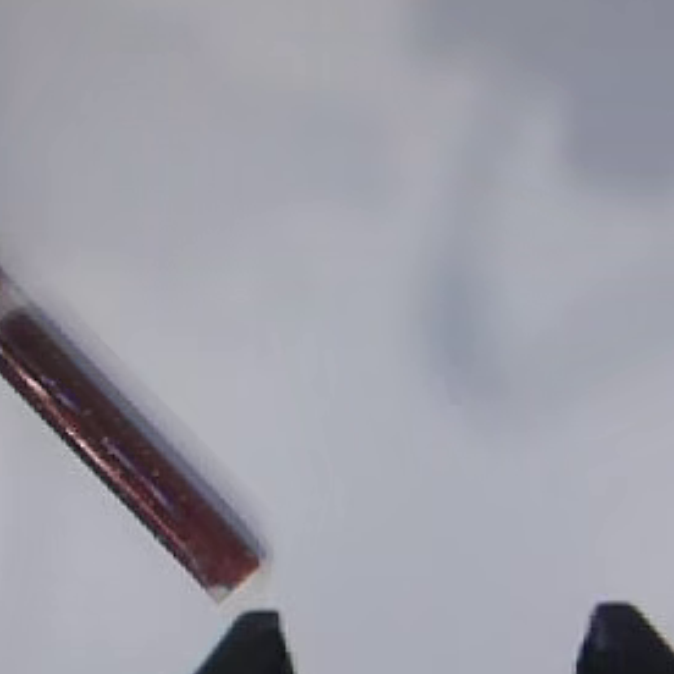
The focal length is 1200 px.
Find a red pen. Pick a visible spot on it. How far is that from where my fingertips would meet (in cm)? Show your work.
Where the fingertips would meet: at (426, 642), depth ≈ 12.1 cm
Red pen: at (6, 328), depth ≈ 30.0 cm
Forward = object depth - fingertip depth = 30.0 - 12.1 = 17.9 cm
Right of the fingertips ≈ -10.7 cm
Down from the fingertips ≈ -4.1 cm
Distance = √(forward² + right² + down²) = √(17.9² + (-10.7)² + (-4.1)²) = 21.3 cm
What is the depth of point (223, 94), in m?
0.28
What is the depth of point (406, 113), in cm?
27.1
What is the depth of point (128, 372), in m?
0.30
